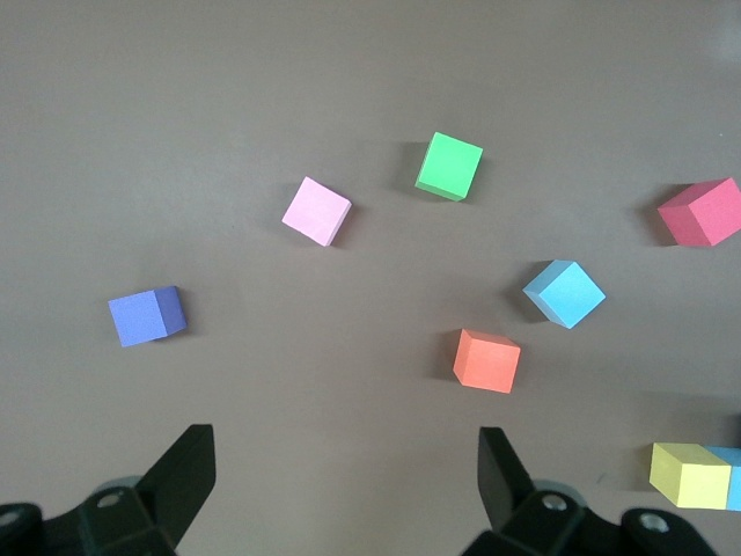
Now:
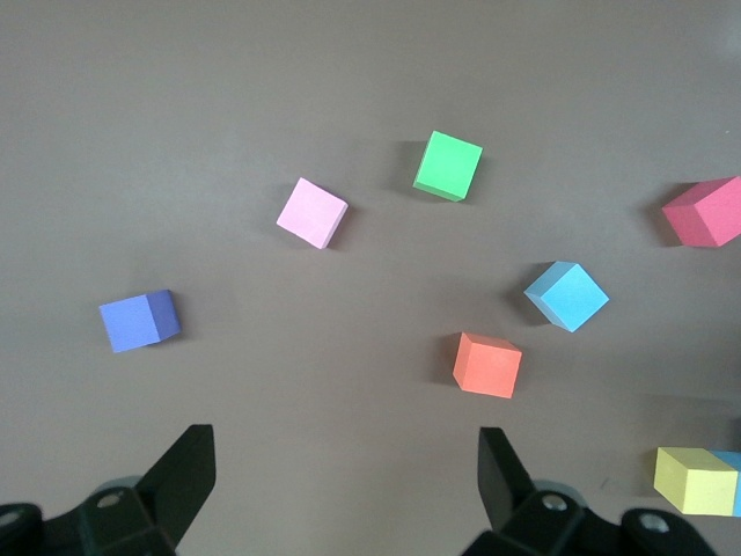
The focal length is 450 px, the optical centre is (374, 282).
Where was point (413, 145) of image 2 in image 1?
[416, 146]
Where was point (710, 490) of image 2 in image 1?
[704, 484]
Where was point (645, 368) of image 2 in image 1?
[641, 365]
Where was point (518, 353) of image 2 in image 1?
[516, 350]
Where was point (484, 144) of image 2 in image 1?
[484, 145]
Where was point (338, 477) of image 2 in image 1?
[340, 471]
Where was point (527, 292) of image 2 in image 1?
[526, 290]
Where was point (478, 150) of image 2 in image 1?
[479, 151]
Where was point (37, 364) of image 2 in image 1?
[46, 358]
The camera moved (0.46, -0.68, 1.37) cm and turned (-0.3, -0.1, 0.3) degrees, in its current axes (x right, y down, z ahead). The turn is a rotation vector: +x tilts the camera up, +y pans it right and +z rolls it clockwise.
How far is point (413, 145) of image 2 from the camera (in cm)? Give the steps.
Same point in image 1: (416, 146)
Lens distortion: small
Without the rotation = (416, 146) rotated by (0.3, 0.1, -0.3) degrees = (416, 143)
Shift in x = 416 - 413 = 3 px, too small to triangulate
Estimated depth ~ 57.4 cm
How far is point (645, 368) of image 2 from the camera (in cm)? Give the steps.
Same point in image 1: (641, 365)
Lens distortion: small
Without the rotation = (641, 365) rotated by (0.3, 0.1, -0.3) degrees = (642, 361)
Shift in y = 361 - 368 = -7 px, too small to triangulate
Estimated depth ~ 60.5 cm
